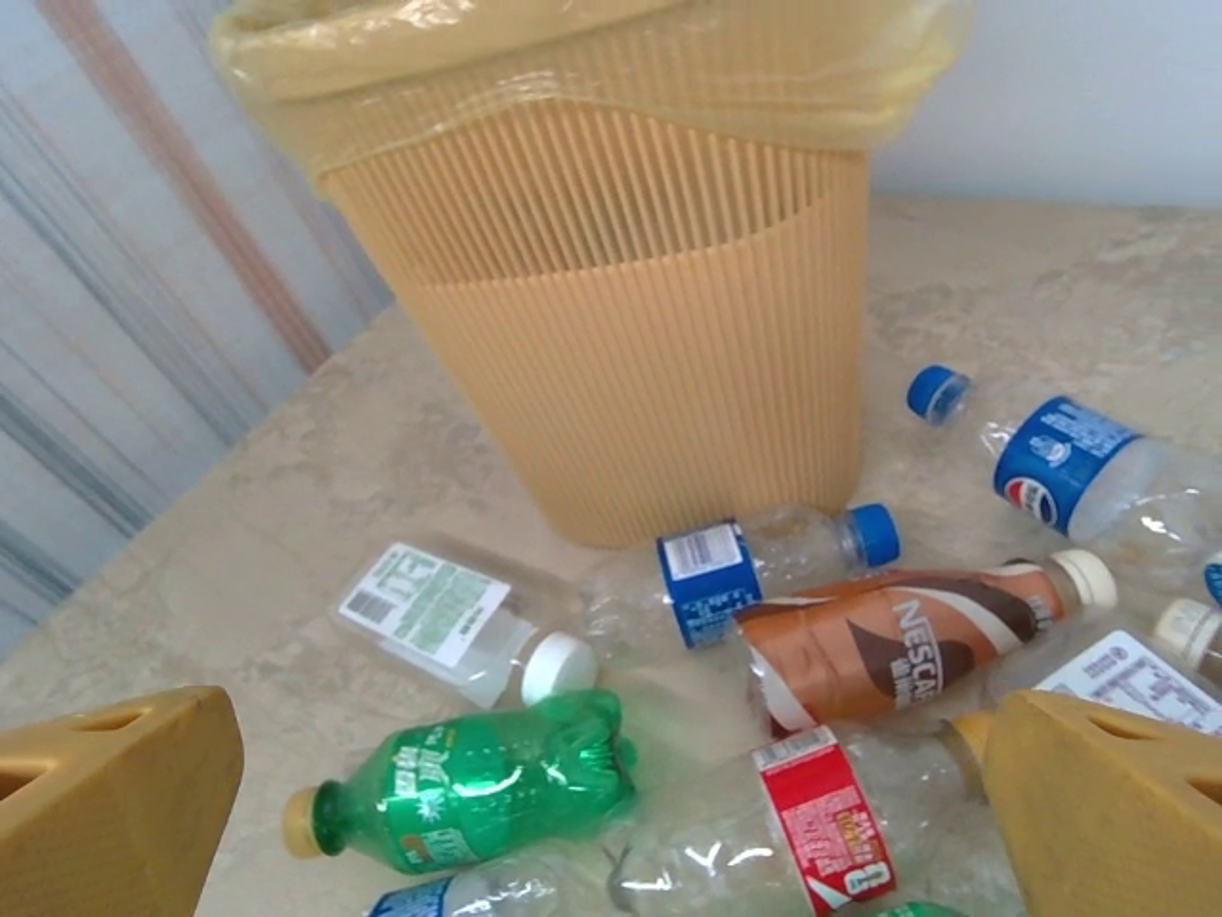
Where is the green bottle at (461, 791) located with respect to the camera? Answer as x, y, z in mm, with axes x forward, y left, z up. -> (307, 60, -139)
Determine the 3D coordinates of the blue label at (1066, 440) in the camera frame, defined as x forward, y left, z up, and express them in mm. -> (341, -210, 6)
